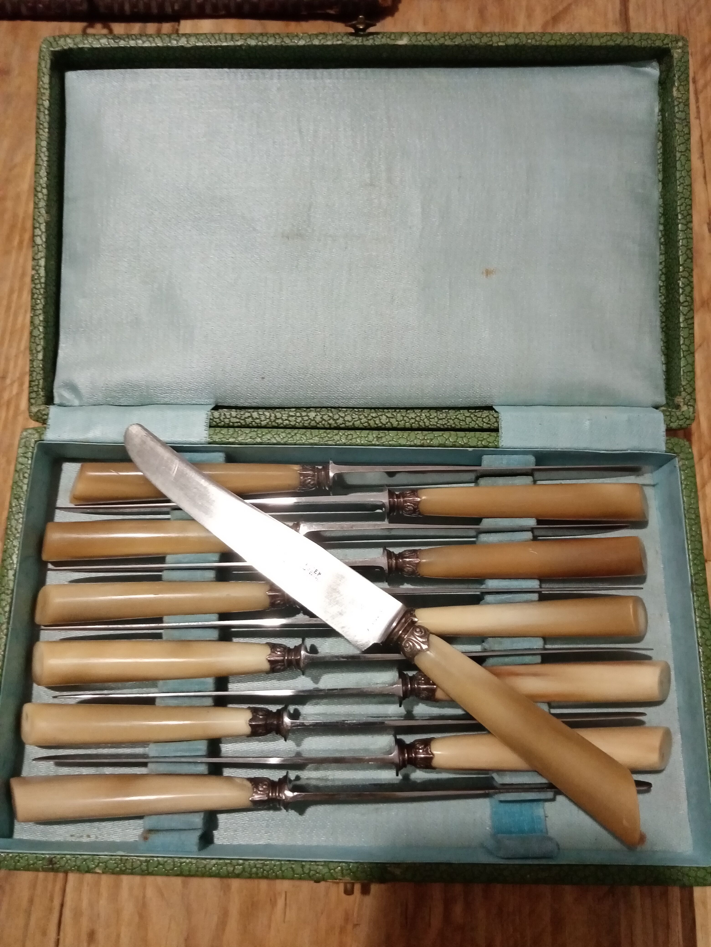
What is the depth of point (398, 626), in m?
0.244
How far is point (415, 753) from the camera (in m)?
0.247
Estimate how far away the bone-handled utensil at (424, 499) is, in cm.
27.9
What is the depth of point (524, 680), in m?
0.253
